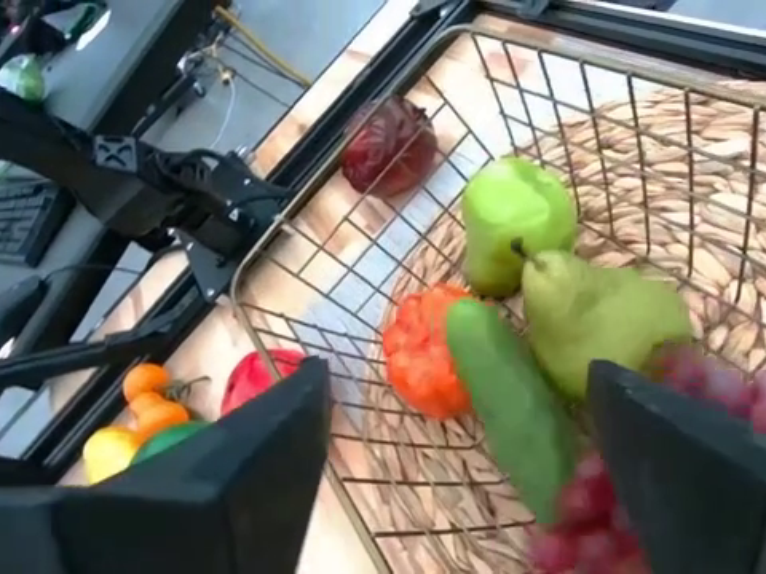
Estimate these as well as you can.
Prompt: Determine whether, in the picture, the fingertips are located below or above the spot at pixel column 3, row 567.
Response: Above

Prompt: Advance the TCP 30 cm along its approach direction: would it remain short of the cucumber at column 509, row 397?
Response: No

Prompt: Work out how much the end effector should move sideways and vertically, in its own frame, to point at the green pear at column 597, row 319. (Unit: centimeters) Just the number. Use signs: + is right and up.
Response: (7.3, -4.0)

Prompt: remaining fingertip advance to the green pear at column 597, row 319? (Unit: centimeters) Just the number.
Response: 12.3

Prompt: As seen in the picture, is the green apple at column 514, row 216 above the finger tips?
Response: Yes

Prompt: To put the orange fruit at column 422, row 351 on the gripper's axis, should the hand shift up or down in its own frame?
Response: down

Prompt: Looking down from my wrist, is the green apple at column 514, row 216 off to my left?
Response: No

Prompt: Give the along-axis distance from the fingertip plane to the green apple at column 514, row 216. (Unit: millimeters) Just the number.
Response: 204

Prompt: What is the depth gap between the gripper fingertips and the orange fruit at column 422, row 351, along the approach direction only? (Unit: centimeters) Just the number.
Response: 17.6

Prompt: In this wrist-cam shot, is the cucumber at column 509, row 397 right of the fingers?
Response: Yes

